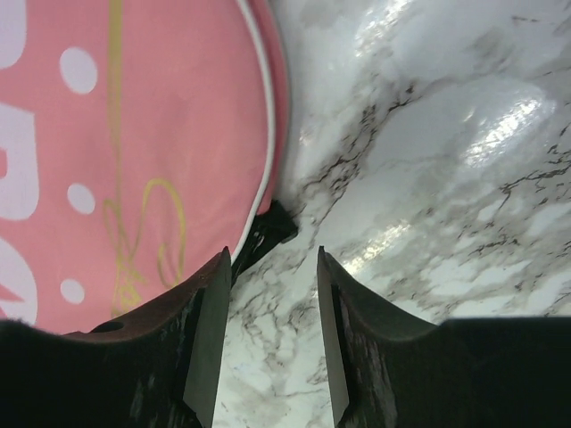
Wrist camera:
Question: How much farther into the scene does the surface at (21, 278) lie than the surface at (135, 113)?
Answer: approximately 2.3in

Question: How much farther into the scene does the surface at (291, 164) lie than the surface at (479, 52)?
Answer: approximately 1.6in

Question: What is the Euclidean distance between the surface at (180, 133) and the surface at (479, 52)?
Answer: approximately 5.5in

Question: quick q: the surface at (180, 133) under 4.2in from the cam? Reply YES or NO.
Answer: NO

